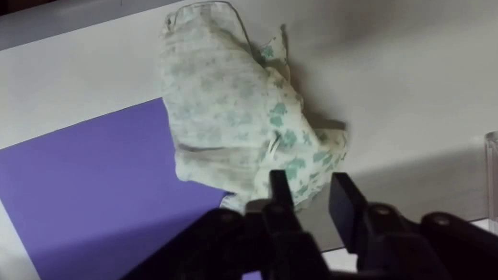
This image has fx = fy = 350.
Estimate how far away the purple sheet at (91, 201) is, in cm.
41.3
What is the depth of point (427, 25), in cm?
37.7
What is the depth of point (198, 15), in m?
0.364
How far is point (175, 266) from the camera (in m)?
0.095
